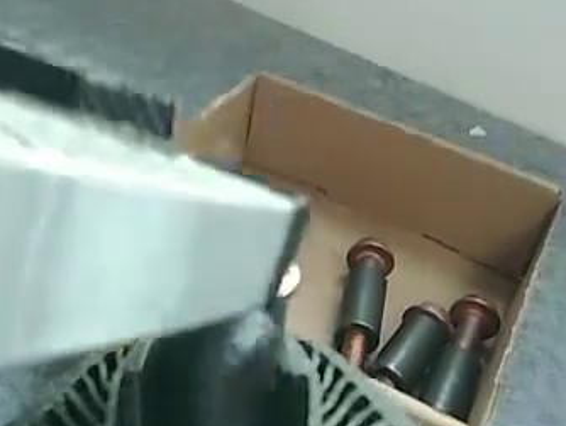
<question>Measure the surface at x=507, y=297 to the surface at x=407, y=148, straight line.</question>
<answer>0.081 meters</answer>
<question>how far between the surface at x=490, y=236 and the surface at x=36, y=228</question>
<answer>0.310 meters</answer>
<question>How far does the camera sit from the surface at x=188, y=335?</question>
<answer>0.105 meters</answer>
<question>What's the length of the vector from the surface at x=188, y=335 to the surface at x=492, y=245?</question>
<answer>0.273 meters</answer>
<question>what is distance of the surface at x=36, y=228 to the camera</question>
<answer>0.067 meters</answer>
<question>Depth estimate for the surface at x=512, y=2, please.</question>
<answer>0.457 meters</answer>
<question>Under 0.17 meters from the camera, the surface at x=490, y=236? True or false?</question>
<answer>False</answer>
